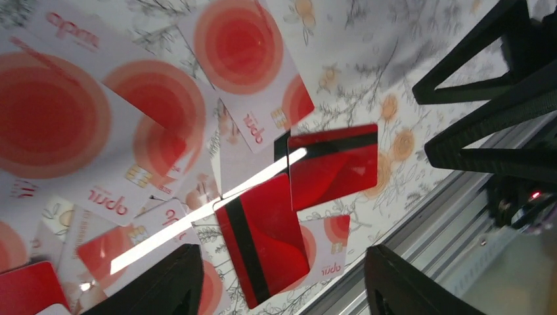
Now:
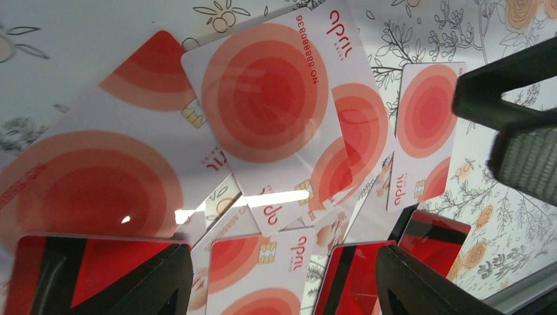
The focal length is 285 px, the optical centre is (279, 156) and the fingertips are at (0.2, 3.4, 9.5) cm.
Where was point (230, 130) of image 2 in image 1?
[19, 161]
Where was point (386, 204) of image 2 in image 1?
[248, 147]
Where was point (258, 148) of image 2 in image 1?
[60, 162]
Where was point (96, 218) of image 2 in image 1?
out of view
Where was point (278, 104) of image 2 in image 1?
[51, 119]
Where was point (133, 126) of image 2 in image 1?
out of view
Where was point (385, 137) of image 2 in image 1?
[199, 92]
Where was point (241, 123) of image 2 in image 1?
[25, 150]
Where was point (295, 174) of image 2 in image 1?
[116, 165]
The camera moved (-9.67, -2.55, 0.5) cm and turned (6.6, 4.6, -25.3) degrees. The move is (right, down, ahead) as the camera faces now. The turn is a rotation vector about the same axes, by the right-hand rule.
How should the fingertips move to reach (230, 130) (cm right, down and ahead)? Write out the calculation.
Match in image 1: (19, 161)
Lens distortion: small
Corrected for the turn = (19, 161) rotated by (-6.6, -4.6, 25.3) degrees = (-3, 70)
Shift in x = -3 - 230 = -233 px
Pixels from centre = -3 - 279 = -282 px
Depth = (focal length * move right - pixels from centre * move ahead) / shift = (285 * (-9.67) - (-282) * 0.5) / (-233) = (-2755.95 - (-141)) / (-233) = -2614.95 / (-233) = 11.2 cm
Right of the camera = (x - centre x) * depth / focal length = (230 - 279) * 11.2 / 285 = -1.9 cm
Down from the camera = (y - centre y) * depth / focal length = (130 - 156) * 11.2 / 285 = -1.0 cm
Offset = (right, down, depth) - fingertips = (-1.9, -1.0, 11.2) - (0.2, 3.4, 9.5) = (-2.1, -4.4, 1.7) cm
Between the fingers? no
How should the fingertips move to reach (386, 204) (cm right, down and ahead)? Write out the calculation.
Match in image 1: (248, 147)
Lens distortion: small
Corrected for the turn = (248, 147) rotated by (-6.6, -4.6, 25.3) degrees = (225, 161)
Shift in x = 225 - 386 = -161 px
Pixels from centre = 225 - 279 = -54 px
Depth = (focal length * move right - pixels from centre * move ahead) / shift = (285 * (-9.67) - (-54) * 0.5) / (-161) = (-2755.95 - (-27)) / (-161) = -2728.95 / (-161) = 16.9 cm
Right of the camera = (x - centre x) * depth / focal length = (386 - 279) * 16.9 / 285 = 6.3 cm
Down from the camera = (y - centre y) * depth / focal length = (204 - 156) * 16.9 / 285 = 2.8 cm
Offset = (right, down, depth) - fingertips = (6.3, 2.8, 16.9) - (0.2, 3.4, 9.5) = (6.1, -0.6, 7.4) cm
Between the fingers? no
